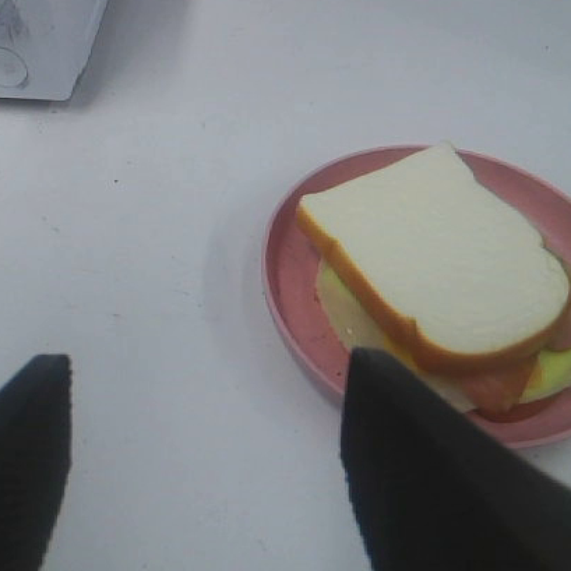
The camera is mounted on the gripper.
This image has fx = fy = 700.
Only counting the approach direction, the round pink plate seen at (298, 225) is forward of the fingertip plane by 11.1 inches.
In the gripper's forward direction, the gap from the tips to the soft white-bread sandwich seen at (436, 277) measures 8.7 inches.
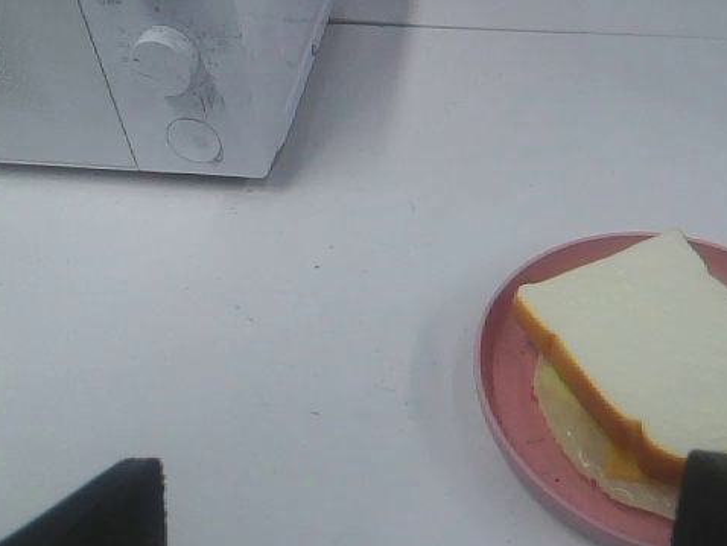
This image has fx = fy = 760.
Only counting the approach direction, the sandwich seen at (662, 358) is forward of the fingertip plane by 9.1 inches.
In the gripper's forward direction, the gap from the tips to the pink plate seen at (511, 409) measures 10.2 inches.
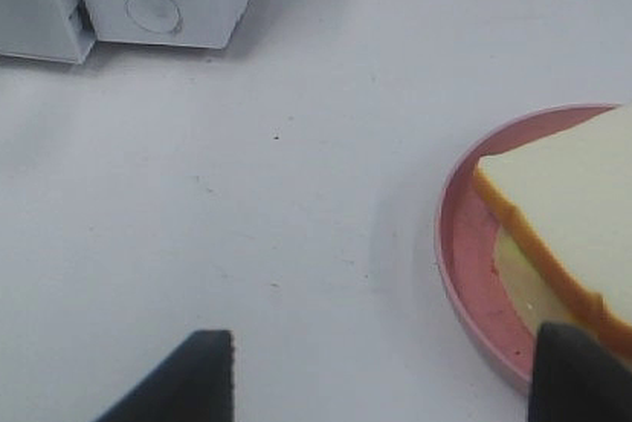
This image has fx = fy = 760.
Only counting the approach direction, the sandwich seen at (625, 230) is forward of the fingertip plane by 9.1 inches.
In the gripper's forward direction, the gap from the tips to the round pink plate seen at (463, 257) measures 10.6 inches.
